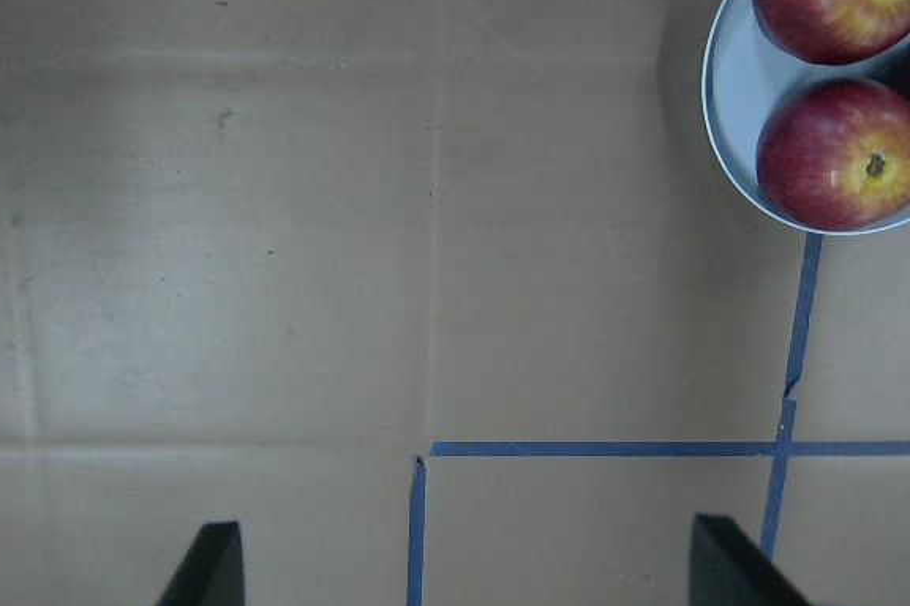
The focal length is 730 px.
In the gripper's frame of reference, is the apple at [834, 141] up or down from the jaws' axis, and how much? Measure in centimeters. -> up 10.2
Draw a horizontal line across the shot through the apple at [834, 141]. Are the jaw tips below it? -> yes
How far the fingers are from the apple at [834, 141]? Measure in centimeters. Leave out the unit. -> 31.3
